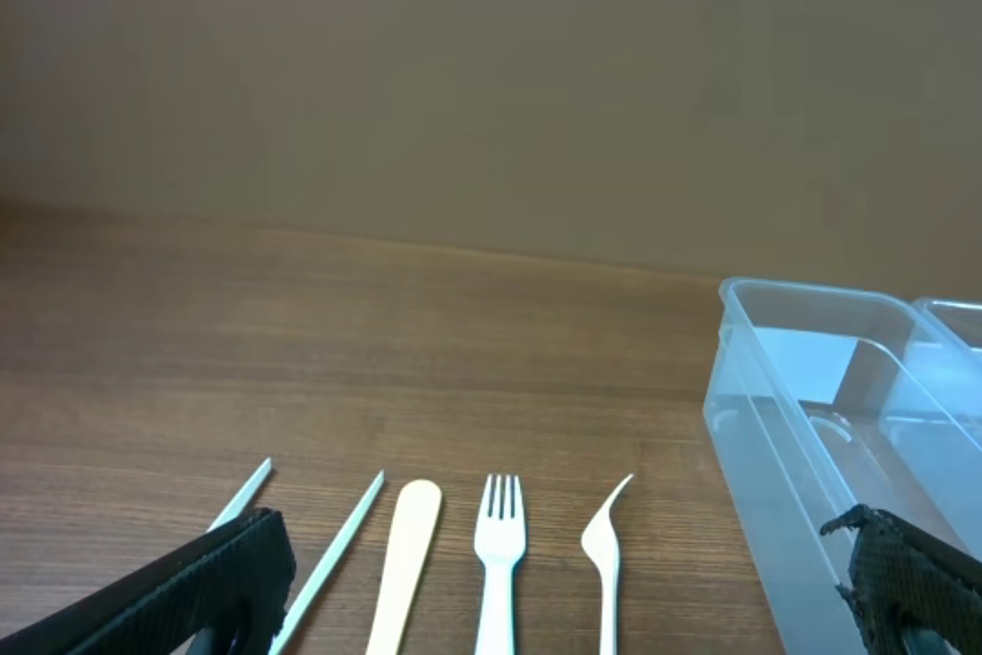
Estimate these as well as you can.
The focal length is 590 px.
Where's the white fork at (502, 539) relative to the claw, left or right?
left
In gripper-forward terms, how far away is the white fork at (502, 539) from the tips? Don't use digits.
six inches
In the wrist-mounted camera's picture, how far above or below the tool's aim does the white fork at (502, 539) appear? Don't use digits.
down: six inches
